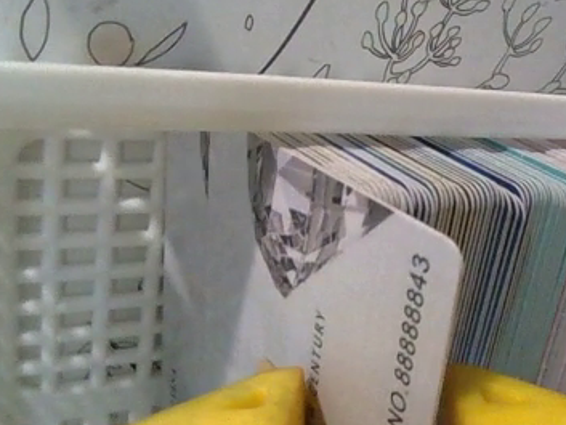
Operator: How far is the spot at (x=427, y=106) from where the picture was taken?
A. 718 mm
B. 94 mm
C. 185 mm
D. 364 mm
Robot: B
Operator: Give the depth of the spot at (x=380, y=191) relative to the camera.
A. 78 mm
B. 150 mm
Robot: A
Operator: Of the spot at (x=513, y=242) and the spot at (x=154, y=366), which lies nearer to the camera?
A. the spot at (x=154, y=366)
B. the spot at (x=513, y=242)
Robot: B
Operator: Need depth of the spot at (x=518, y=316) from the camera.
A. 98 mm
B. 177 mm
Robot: A
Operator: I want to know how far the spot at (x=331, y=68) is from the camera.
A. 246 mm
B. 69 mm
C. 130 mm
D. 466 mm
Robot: C
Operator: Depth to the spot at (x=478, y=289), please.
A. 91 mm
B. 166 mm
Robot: A
